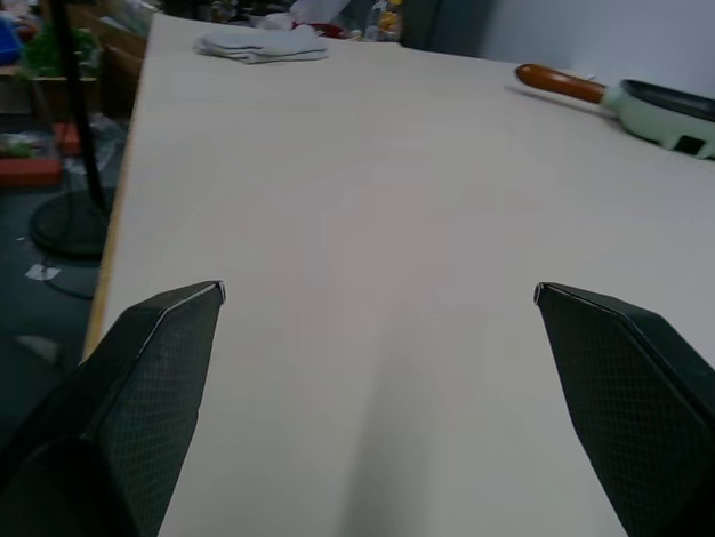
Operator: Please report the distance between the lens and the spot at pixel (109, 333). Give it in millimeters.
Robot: 69 millimeters
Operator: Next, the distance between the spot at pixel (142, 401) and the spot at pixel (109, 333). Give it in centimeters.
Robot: 1.3 centimeters
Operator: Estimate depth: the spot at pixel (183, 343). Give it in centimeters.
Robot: 7.9 centimeters
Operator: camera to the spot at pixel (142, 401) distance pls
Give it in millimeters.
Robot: 64 millimeters
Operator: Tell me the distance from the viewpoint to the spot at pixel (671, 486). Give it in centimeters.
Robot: 6.1 centimeters
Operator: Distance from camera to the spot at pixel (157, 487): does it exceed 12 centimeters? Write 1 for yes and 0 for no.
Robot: 0
